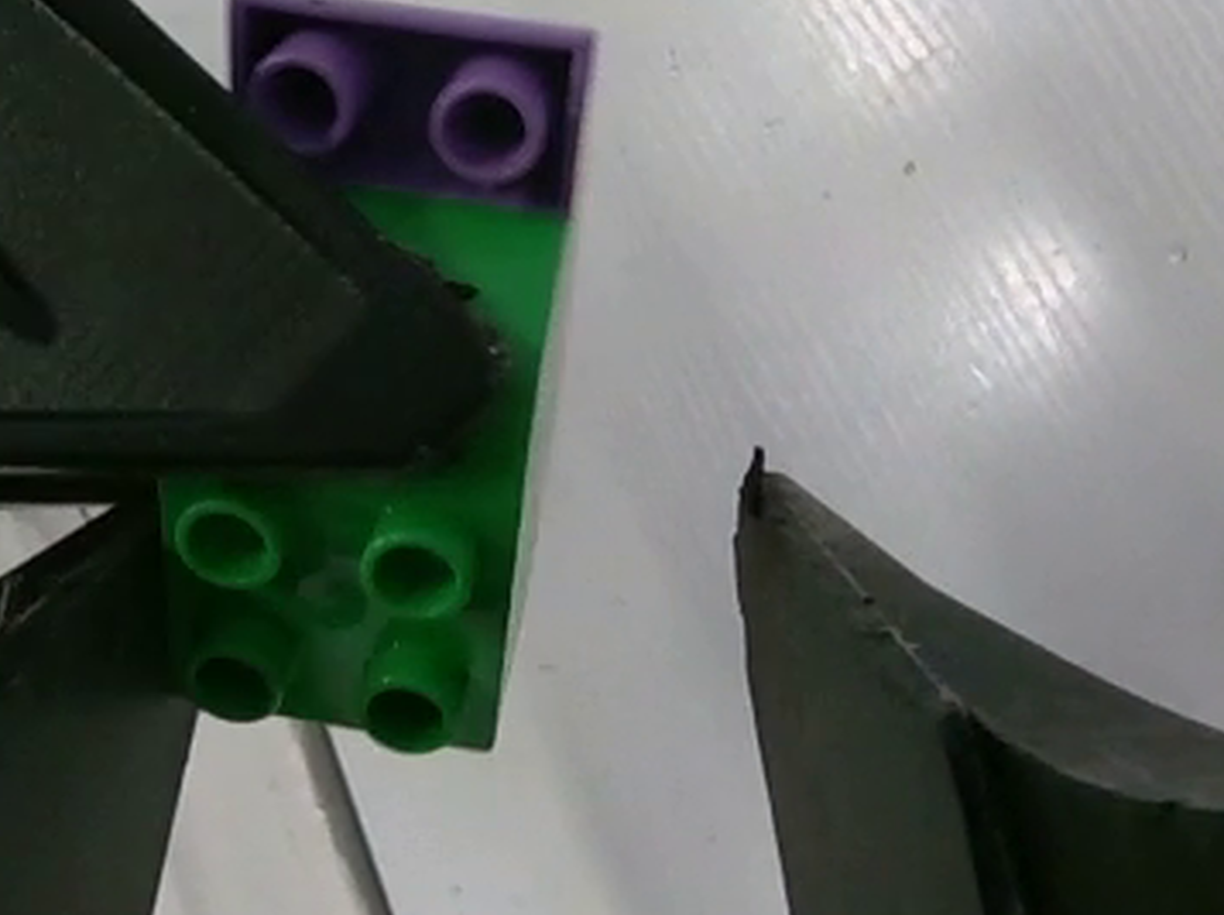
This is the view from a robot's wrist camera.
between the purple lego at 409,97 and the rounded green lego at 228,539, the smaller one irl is the rounded green lego.
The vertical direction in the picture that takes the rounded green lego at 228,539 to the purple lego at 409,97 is up.
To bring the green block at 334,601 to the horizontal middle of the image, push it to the right.
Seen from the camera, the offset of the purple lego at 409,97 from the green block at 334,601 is 1 cm to the right, 4 cm up and 1 cm back.
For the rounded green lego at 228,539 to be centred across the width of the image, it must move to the right.
